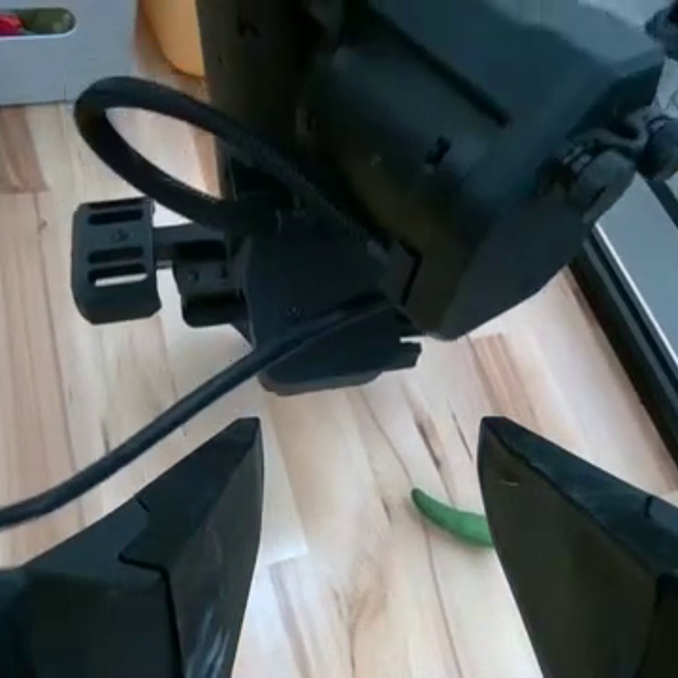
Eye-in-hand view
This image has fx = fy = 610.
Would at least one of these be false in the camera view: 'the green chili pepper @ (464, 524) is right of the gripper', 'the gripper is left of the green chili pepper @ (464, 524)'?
no
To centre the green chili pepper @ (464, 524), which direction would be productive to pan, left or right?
right
